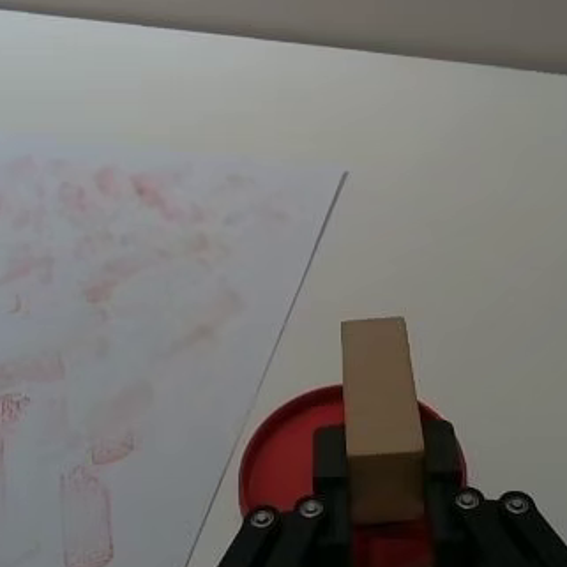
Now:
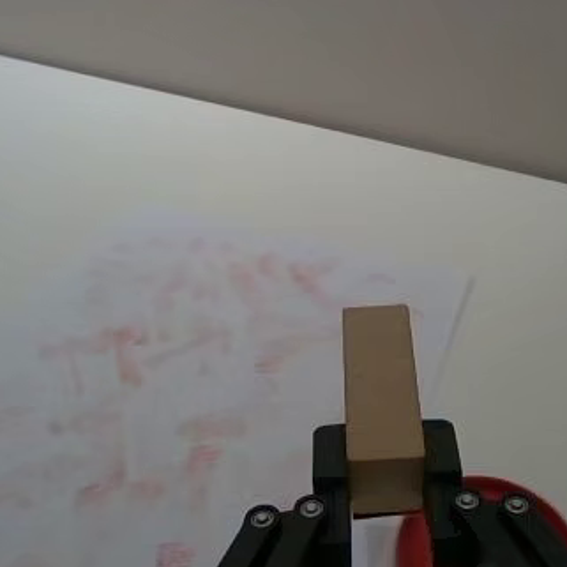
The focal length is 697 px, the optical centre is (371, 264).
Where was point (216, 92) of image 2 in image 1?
[56, 3]
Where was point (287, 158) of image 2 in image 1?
[136, 65]
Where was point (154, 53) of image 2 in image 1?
out of view
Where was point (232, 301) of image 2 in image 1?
[58, 225]
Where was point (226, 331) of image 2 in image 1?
[49, 259]
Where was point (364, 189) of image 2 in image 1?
[224, 89]
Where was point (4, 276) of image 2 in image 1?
out of view
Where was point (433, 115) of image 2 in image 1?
[301, 2]
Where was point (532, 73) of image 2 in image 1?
out of view
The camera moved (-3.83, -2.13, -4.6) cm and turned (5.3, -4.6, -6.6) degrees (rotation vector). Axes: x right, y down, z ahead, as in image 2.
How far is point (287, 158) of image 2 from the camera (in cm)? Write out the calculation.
Match in image 1: (136, 65)
Lens distortion: small
With the camera's turn undone = (136, 65) rotated by (-5.3, 4.6, 6.6) degrees = (221, 115)
Shift in x = 221 - 287 = -66 px
Pixels from centre = 221 - 371 = -150 px
Depth = (focal length · move right - pixels from centre · move ahead) / shift = (697 · (-3.83) - (-150) · (-4.6)) / (-66) = (-2669.51 - 690) / (-66) = -3359.51 / (-66) = 50.9 cm
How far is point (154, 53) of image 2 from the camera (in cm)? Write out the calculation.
Match in image 1: out of view, so can't triangulate
Depth by eye ≈ 59.3 cm
